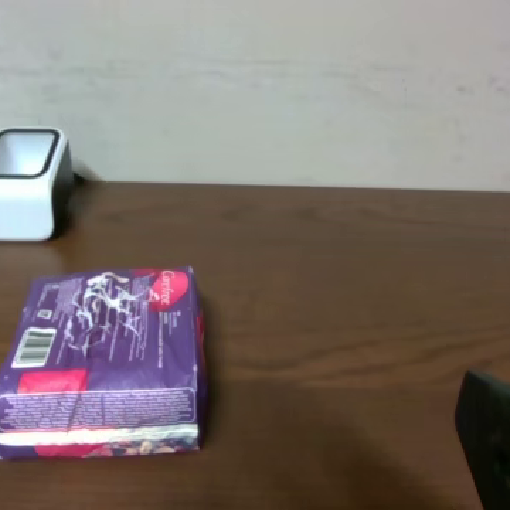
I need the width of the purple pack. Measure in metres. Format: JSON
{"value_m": 0.111}
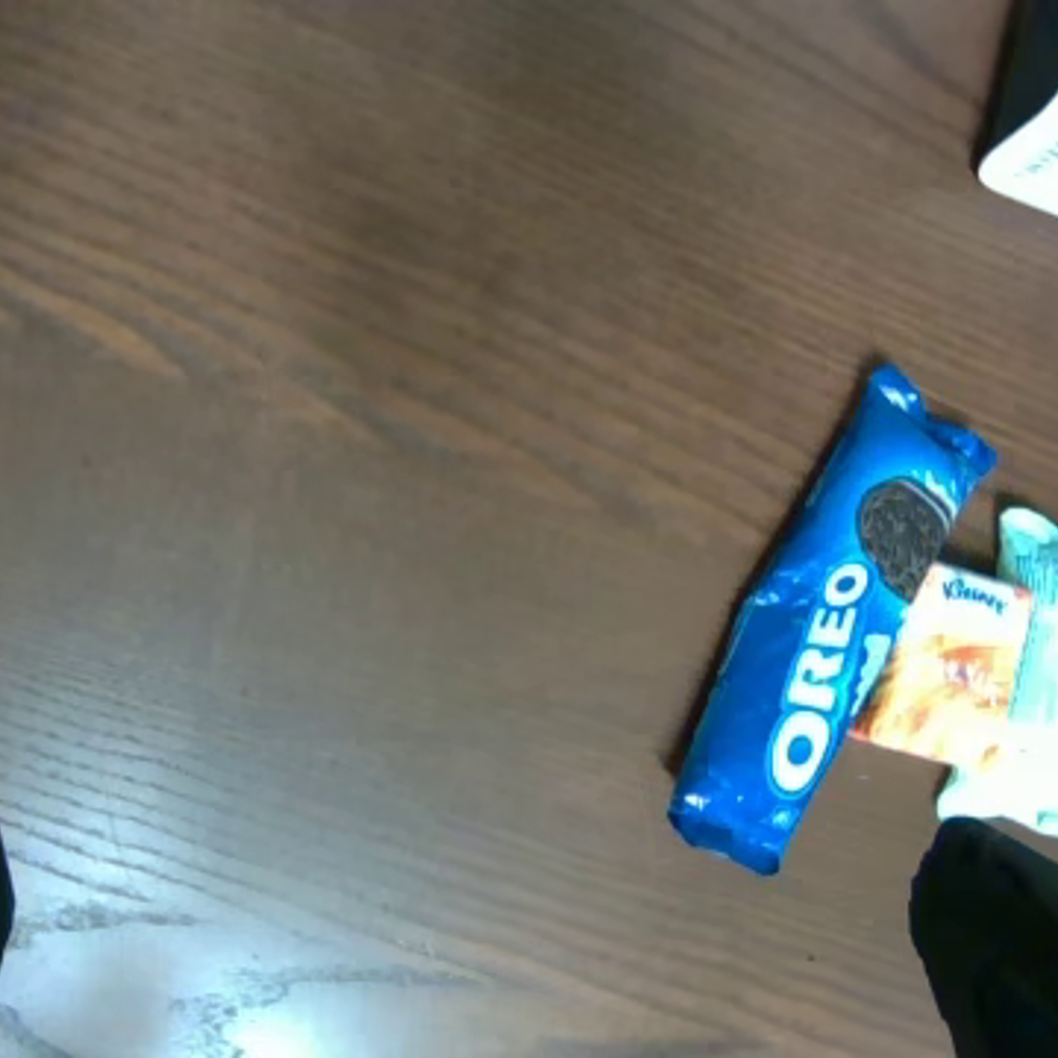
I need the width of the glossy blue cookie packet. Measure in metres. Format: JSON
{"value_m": 0.052}
